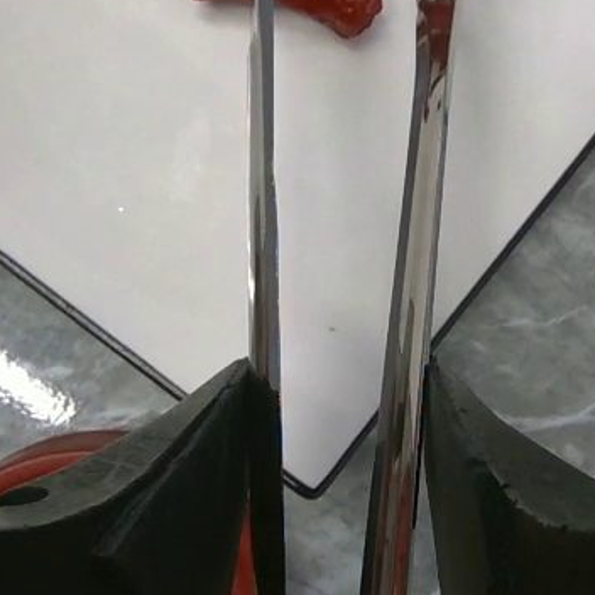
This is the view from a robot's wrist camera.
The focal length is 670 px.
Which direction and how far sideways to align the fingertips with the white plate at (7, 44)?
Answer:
left by 3.9 inches
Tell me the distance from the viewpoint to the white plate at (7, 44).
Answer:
7.6 inches
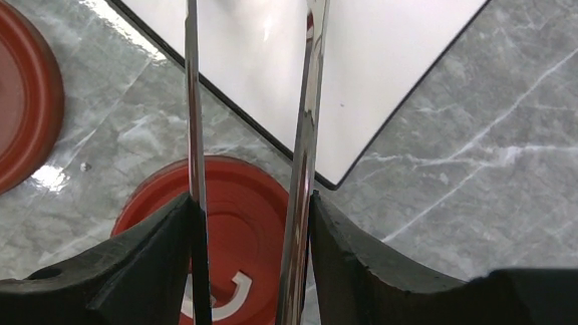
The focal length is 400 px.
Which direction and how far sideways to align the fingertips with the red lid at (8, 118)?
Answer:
left by 4.9 inches
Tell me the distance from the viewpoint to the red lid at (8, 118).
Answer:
7.7 inches
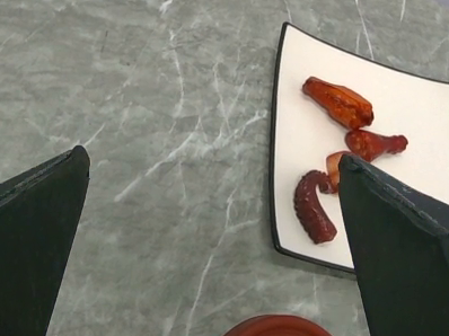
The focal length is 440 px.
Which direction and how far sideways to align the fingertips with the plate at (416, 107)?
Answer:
right by 7.6 inches
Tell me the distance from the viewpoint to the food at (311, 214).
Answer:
12.9 inches
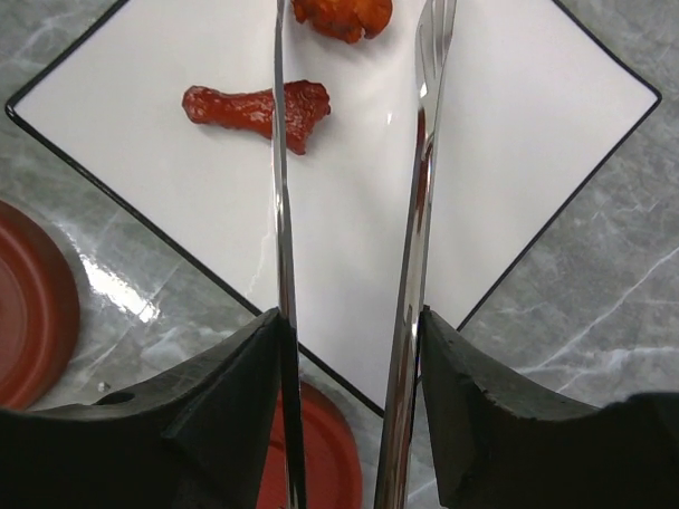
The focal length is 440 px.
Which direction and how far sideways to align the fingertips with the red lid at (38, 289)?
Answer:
left by 5.4 inches
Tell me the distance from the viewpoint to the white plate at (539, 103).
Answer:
8.6 inches
